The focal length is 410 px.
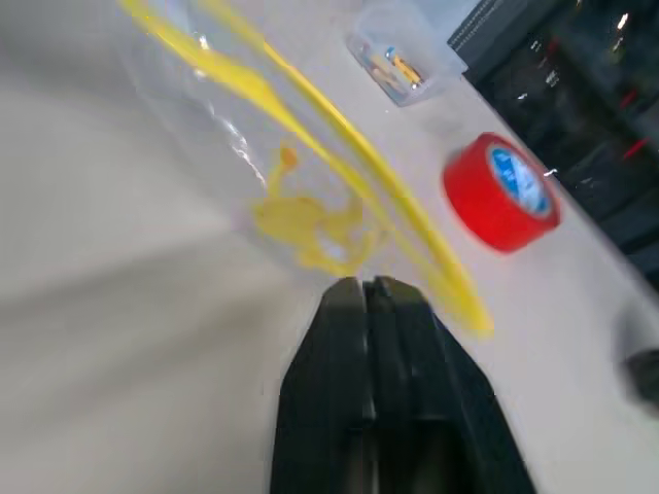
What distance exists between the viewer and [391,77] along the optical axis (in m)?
0.414

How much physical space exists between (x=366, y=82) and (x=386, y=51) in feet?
0.229

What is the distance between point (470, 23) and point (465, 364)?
0.827 metres

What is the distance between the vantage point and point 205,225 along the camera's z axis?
201 millimetres

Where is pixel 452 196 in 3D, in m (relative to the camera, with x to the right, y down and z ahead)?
(0.116, -0.047, 0.368)

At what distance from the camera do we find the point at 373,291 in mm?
82

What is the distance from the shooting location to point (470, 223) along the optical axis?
360 mm

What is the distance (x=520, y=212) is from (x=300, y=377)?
0.324m

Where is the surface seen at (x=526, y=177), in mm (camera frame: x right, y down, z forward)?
(194, -68, 387)

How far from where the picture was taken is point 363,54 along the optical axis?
415 millimetres

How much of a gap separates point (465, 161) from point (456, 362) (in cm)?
33.9

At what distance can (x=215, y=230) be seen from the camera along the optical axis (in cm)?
20.2

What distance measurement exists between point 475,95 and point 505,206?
0.920 ft

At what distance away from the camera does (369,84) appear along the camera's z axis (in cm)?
40.3

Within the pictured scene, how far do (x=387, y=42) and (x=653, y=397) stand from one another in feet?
1.432

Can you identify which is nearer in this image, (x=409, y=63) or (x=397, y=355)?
(x=397, y=355)

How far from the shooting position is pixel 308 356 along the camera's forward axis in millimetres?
69

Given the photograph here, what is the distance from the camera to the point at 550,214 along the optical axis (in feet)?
1.219

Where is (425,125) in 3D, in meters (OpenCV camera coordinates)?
(0.107, -0.130, 0.427)
